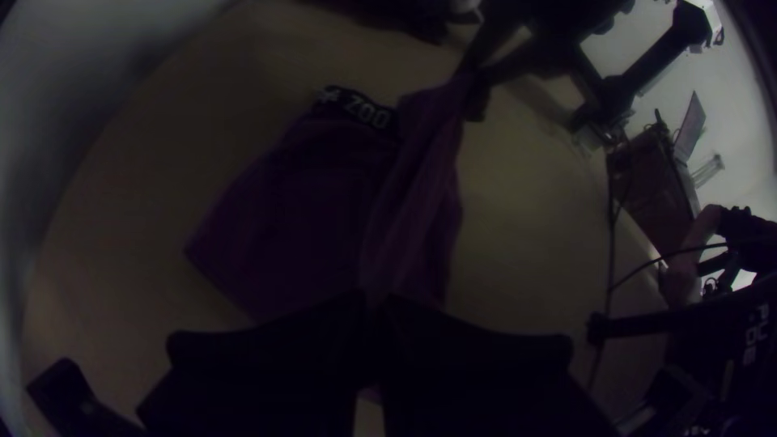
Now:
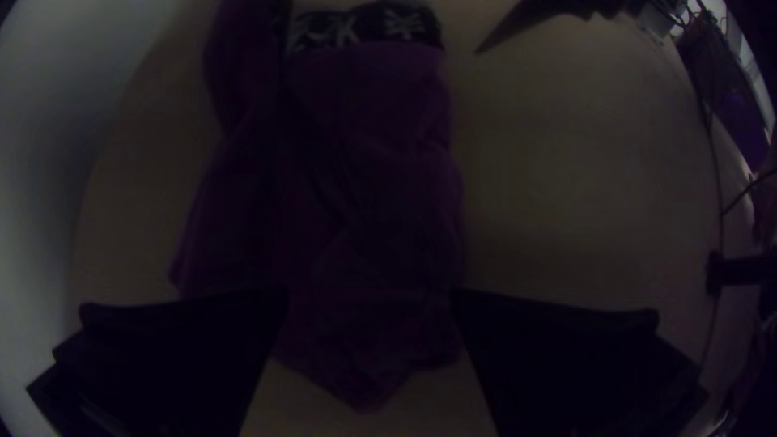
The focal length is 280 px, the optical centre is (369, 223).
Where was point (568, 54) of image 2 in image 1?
[499, 162]
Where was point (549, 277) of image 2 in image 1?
[450, 303]
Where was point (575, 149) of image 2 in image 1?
[482, 227]
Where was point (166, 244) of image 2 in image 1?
[177, 226]
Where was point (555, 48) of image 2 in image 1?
[490, 157]
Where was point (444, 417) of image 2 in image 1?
[374, 386]
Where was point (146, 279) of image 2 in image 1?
[147, 249]
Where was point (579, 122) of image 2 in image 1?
[491, 211]
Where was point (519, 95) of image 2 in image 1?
[453, 186]
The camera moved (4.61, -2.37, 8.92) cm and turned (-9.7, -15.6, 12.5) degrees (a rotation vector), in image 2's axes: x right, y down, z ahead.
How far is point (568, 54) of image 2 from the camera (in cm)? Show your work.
In image 1: (499, 162)
Lens distortion: too large to triangulate
Depth by eye ≈ 16.2 cm
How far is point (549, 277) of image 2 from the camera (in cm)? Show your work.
In image 1: (450, 303)
Lens distortion: too large to triangulate
Depth by eye ≈ 14.3 cm
